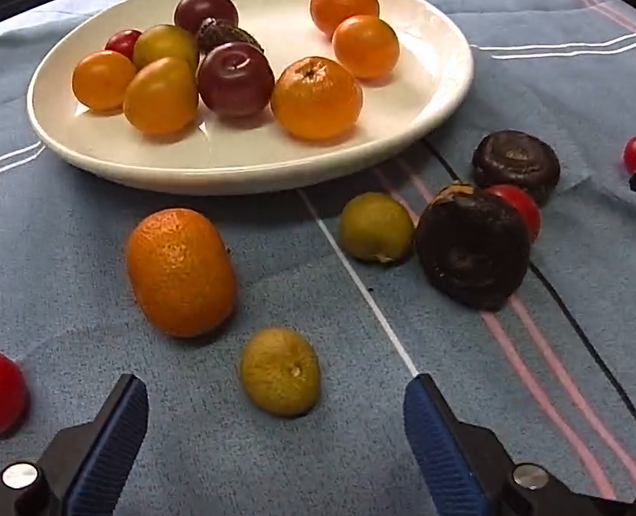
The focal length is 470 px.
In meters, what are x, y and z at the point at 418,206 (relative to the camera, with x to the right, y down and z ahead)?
(0.045, -0.023, 0.208)

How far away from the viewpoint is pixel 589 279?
0.182 metres

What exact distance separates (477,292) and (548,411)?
5.1cm

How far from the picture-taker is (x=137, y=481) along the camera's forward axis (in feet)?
0.422

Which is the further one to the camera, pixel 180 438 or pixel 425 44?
pixel 425 44

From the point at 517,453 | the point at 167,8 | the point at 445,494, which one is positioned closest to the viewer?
the point at 445,494

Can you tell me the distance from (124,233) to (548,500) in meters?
0.186

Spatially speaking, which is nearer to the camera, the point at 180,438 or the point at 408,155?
the point at 180,438

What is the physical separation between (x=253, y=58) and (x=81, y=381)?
163 millimetres

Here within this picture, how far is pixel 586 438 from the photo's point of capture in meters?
0.137

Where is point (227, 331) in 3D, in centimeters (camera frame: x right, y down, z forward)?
(-3.2, 2.6, 16.7)

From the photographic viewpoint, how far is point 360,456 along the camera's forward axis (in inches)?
5.41

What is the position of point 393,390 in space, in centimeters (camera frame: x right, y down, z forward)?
(2.6, 4.4, 15.3)

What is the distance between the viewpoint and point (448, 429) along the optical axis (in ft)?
0.294

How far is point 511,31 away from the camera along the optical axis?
33.7 cm

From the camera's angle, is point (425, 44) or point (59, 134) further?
point (425, 44)

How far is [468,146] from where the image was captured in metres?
0.231

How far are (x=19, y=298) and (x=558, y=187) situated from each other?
255 mm

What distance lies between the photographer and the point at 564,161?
0.225 m

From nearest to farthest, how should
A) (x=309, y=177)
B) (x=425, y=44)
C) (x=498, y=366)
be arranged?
(x=498, y=366) → (x=309, y=177) → (x=425, y=44)

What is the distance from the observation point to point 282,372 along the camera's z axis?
136 millimetres

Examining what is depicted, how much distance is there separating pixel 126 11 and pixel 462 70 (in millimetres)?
239

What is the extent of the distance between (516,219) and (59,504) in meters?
0.154
